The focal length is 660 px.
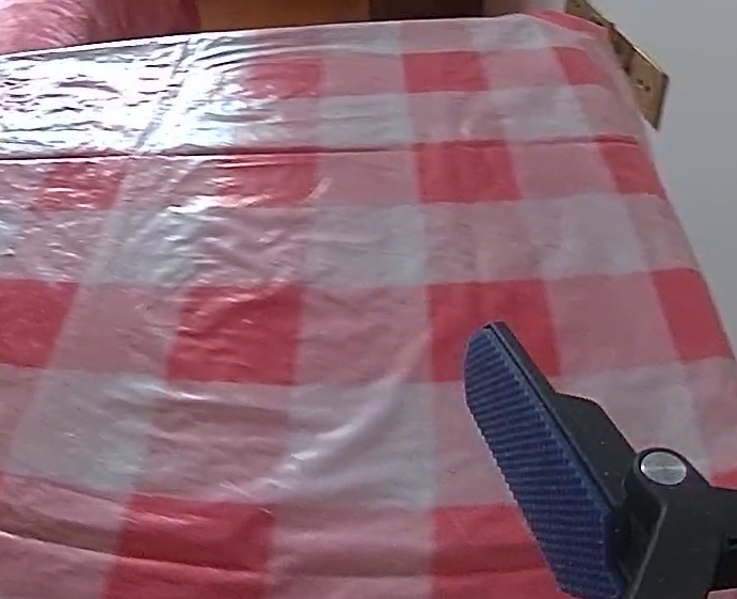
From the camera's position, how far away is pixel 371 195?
0.353 meters

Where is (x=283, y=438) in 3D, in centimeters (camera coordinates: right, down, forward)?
(-3.2, 5.5, 25.7)

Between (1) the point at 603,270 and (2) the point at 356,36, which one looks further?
(2) the point at 356,36

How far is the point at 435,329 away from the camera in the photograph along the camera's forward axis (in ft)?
0.958

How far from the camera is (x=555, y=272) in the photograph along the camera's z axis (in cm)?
31.2

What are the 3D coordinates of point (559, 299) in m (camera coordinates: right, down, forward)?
(0.090, 0.003, 0.301)

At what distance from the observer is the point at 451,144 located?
0.380 meters

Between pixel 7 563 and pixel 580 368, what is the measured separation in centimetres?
24.2

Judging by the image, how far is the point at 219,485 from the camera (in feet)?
0.794

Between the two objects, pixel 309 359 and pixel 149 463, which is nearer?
pixel 149 463

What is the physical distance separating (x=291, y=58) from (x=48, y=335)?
0.274 meters

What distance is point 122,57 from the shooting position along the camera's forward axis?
0.469m

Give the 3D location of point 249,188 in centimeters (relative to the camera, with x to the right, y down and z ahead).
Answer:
(-6.7, -6.2, 36.0)

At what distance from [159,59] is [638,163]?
35.5 cm

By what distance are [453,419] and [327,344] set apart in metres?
0.065

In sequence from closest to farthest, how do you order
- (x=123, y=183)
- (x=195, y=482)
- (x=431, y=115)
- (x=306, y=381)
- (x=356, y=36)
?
(x=195, y=482) < (x=306, y=381) < (x=123, y=183) < (x=431, y=115) < (x=356, y=36)

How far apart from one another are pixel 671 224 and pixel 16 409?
33.5 cm

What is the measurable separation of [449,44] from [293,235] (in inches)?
8.78

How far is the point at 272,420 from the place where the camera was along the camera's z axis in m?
0.262

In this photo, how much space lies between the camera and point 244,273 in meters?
0.316

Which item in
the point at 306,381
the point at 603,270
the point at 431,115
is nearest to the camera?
the point at 306,381

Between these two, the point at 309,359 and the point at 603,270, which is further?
the point at 603,270

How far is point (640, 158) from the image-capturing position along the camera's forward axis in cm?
36.8
